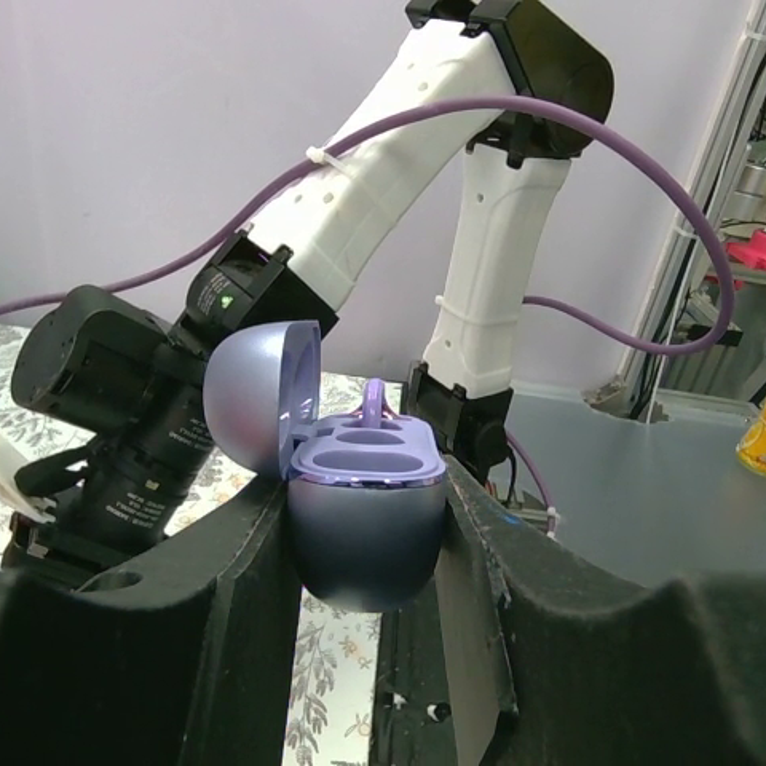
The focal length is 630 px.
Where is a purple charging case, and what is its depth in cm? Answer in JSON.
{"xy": [350, 562], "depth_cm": 9.7}
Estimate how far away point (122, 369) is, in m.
0.306
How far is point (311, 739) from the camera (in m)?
0.399
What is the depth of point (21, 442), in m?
0.623
